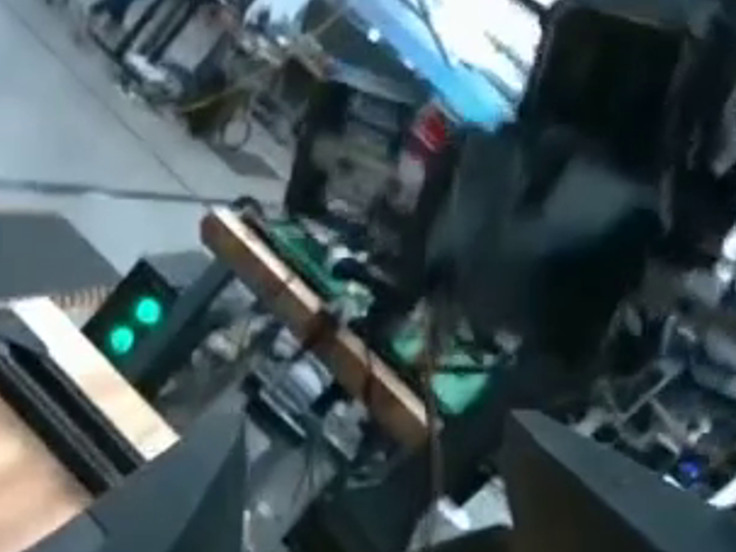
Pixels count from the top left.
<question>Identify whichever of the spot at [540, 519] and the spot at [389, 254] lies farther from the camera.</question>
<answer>The spot at [389, 254]</answer>
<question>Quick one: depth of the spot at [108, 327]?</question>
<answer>2144 millimetres</answer>
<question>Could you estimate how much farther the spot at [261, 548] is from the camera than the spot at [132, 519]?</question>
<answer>642 millimetres</answer>
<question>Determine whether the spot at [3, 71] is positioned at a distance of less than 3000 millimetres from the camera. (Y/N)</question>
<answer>N</answer>
